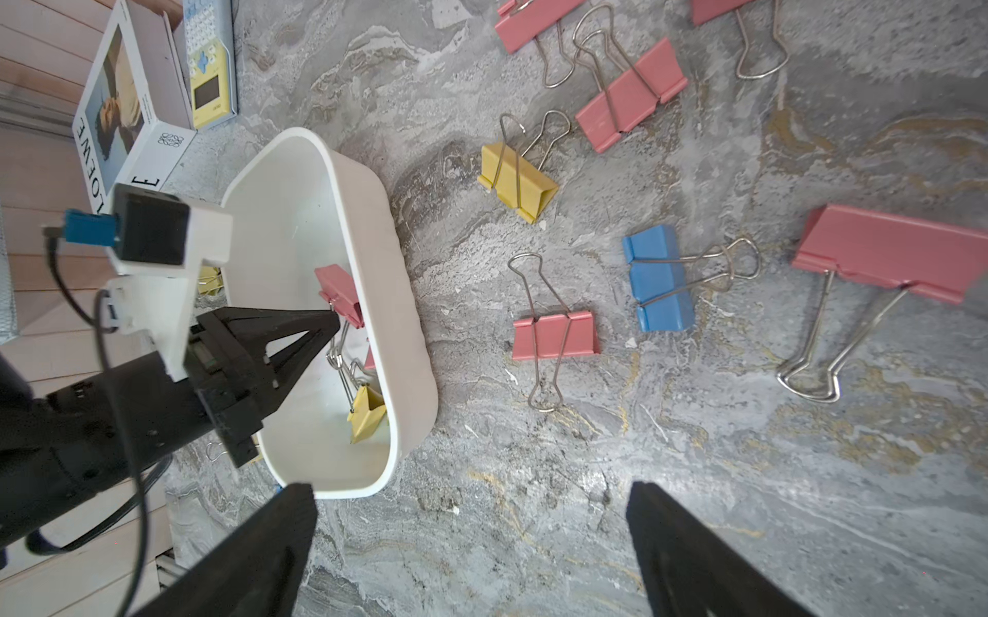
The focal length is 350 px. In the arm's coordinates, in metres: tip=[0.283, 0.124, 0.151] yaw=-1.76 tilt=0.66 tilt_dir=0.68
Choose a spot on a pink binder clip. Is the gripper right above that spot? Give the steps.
Pink binder clip: pixel (337, 286)
Spot straight below the gripper: (591, 379)
Offset right in the image ≈ -0.187 m
Offset up in the image ≈ 0.053 m
Image right, in the arm's axes = (cos(yaw), sin(yaw)) = (cos(-1.76), sin(-1.76)) = (-0.188, -0.982)
Image up, in the arm's axes = (-sin(yaw), cos(yaw)) = (0.982, -0.188)
Move = offset right × image right + offset up × image up = -0.187 × (-0.188, -0.982) + 0.053 × (0.982, -0.188) = (0.087, 0.174) m
Goal = tip + move = (0.283, 0.124) + (0.087, 0.174) = (0.370, 0.298) m
Distance to move = √(0.087² + 0.174²) = 0.195 m
Lined up (within 0.02 m)? 0.195 ≥ 0.02, so no
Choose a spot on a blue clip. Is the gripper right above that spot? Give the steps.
Blue clip: pixel (667, 315)
Spot straight below the gripper: (591, 379)
Offset right in the image ≈ 0.041 m
Offset up in the image ≈ 0.040 m
Image right, in the arm's axes = (cos(yaw), sin(yaw)) = (cos(-1.76), sin(-1.76)) = (-0.188, -0.982)
Image up, in the arm's axes = (-sin(yaw), cos(yaw)) = (0.982, -0.188)
Move = offset right × image right + offset up × image up = 0.041 × (-0.188, -0.982) + 0.040 × (0.982, -0.188) = (0.032, -0.048) m
Goal = tip + move = (0.283, 0.124) + (0.032, -0.048) = (0.315, 0.076) m
Distance to move = √(0.032² + (-0.048)²) = 0.058 m
Lined up (within 0.02 m)? 0.058 ≥ 0.02, so no
